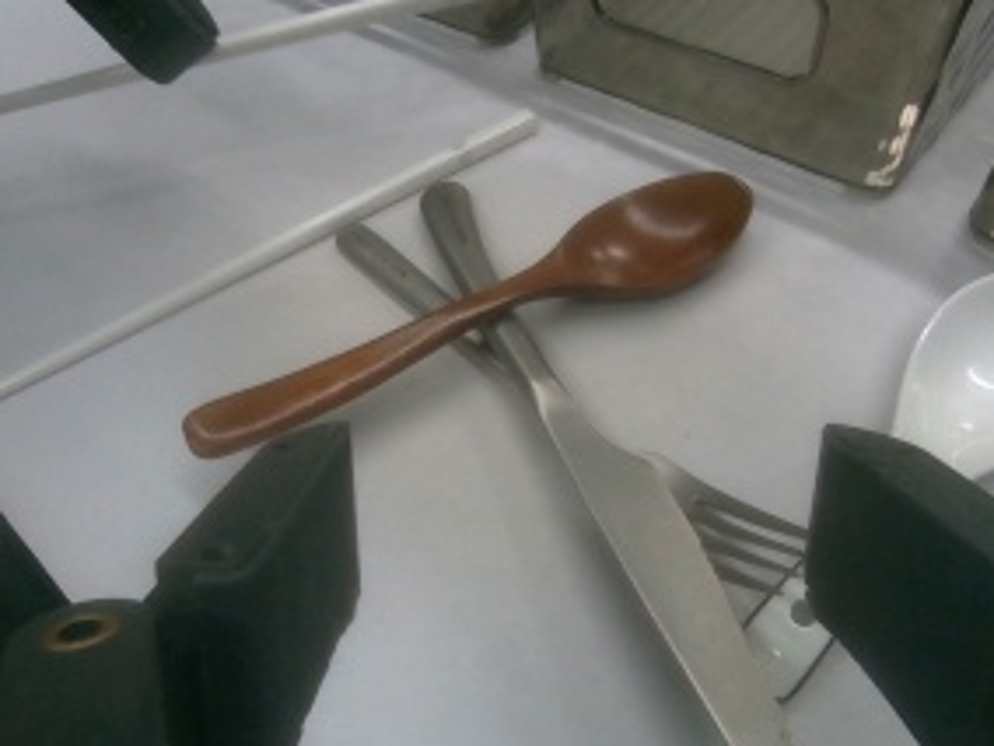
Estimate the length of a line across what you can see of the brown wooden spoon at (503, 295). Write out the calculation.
Real span ≈ 17.2 cm
Edge pixels: (197, 407), (750, 205)
Span in pixels = sqrt((750 - 197)^2 + (407 - 205)^2) = 589 px
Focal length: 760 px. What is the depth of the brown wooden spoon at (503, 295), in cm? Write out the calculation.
Distance = focal length * real span / span in pixels = 760 * 17.2 / 589 = 22.2 cm
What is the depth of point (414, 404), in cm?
22.6
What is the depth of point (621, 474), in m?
0.188
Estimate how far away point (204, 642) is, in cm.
6.8
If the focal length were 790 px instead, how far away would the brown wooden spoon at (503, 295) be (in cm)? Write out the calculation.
Distance = focal length * real span / span in pixels = 790 * 17.2 / 589 = 23.1 cm
